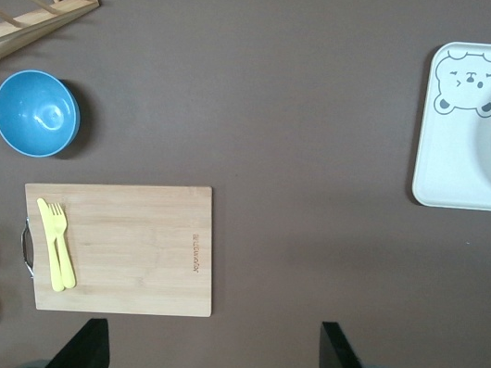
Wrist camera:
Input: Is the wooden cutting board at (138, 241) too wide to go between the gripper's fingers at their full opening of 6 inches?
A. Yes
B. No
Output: A
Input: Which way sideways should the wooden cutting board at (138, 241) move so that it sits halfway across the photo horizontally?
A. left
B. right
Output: B
